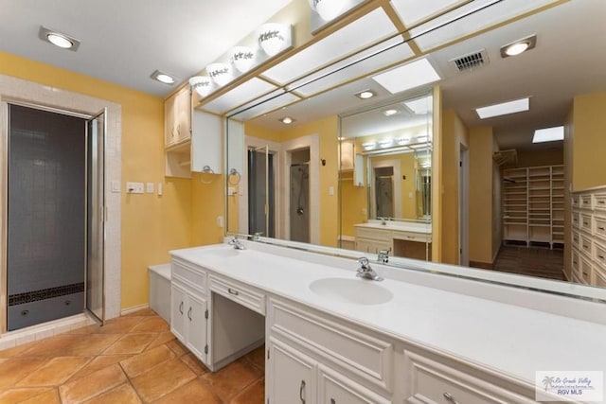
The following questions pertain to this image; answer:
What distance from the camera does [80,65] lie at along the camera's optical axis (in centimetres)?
214

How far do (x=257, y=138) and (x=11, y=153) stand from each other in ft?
8.90

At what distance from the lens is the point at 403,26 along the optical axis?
121cm

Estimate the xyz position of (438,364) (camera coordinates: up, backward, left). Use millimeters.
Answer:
(-490, -738, -409)

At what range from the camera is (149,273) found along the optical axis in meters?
2.71

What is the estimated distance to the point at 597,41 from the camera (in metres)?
0.91

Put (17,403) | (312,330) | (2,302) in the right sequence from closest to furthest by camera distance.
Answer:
1. (312,330)
2. (17,403)
3. (2,302)

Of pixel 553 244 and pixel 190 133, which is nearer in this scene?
pixel 553 244

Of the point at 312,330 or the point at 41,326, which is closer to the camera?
the point at 312,330

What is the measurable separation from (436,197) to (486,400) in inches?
36.3

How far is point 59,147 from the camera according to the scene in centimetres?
295

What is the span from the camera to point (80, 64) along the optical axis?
213 cm

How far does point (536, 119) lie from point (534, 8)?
0.45m

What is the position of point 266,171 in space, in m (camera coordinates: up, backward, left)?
(0.28, -2.29, 0.34)

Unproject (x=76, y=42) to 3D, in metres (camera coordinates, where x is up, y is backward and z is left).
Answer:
(1.18, -1.81, 1.67)

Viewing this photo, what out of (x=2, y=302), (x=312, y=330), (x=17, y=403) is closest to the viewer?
(x=312, y=330)

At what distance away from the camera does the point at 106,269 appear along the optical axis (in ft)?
8.02

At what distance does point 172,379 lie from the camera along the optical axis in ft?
5.42

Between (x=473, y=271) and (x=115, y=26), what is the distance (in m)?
2.62

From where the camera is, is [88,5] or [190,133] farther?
[190,133]

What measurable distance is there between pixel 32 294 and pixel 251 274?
3.07 m

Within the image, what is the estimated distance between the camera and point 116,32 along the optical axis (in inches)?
67.3

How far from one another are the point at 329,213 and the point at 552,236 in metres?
1.18
